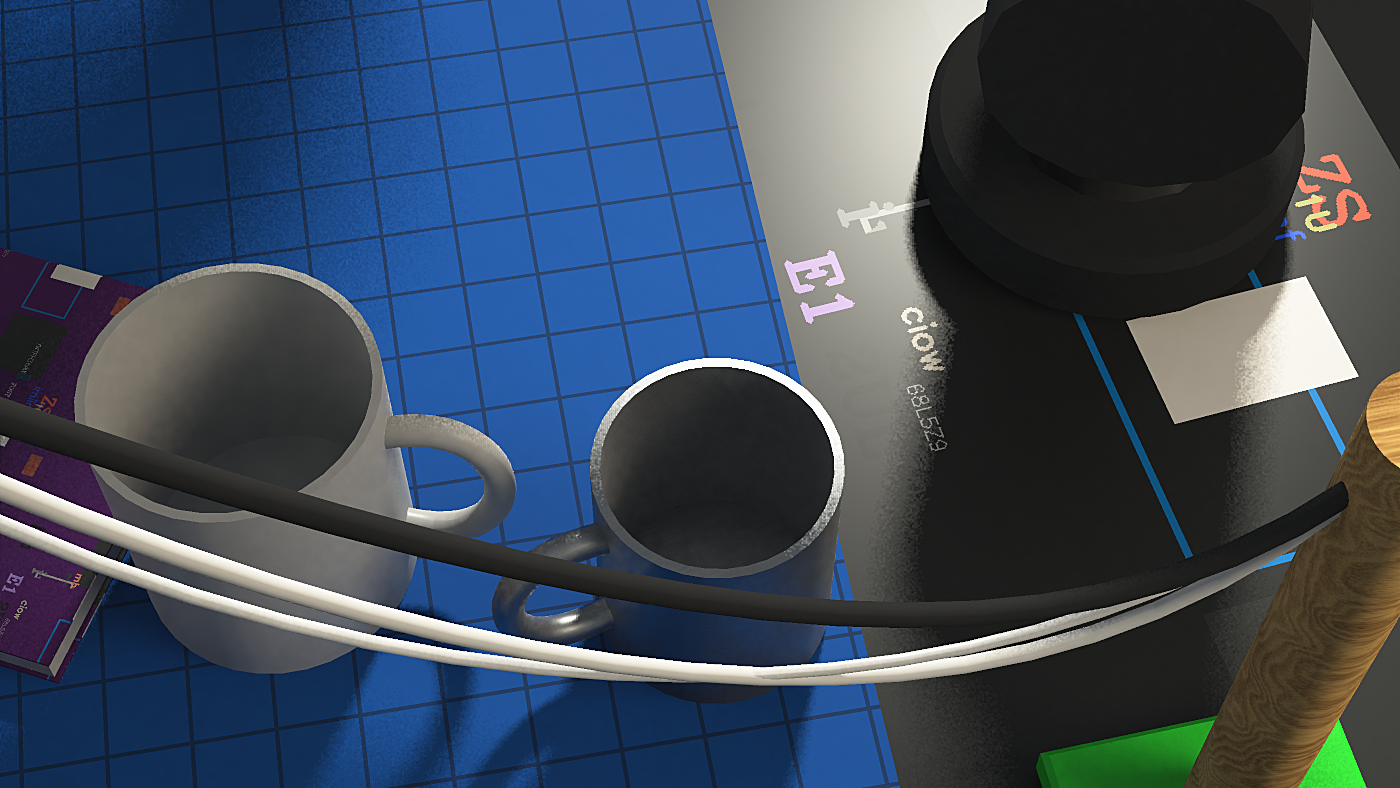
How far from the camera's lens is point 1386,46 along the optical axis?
6.710ft

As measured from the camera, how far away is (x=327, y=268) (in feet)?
2.653

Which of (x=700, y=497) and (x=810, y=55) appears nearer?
(x=700, y=497)

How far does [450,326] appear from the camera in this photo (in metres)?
0.796

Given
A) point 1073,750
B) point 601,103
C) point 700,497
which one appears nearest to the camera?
point 1073,750

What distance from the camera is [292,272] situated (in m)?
0.685

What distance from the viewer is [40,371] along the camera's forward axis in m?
0.769

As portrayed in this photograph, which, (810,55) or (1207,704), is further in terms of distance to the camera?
(810,55)

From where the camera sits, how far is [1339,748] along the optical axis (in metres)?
0.695

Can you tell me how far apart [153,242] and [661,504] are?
21.7 cm

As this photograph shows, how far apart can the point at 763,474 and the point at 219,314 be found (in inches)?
7.09

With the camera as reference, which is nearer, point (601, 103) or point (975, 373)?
point (975, 373)

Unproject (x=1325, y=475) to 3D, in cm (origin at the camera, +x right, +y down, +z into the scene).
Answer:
(21.2, 2.8, 76.5)

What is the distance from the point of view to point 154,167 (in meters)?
0.833

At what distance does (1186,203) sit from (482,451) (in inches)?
10.63

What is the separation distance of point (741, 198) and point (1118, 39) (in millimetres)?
180

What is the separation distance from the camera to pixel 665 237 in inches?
32.14

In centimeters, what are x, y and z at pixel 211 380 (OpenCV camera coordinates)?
(-15.8, -0.4, 72.9)

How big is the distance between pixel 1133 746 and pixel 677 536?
162 millimetres

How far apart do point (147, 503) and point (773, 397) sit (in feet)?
0.618

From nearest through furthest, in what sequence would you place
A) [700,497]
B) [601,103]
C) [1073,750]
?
[1073,750], [700,497], [601,103]

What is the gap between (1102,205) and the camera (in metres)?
0.782

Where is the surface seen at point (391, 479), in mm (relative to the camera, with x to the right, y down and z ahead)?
(-94, 26, 690)
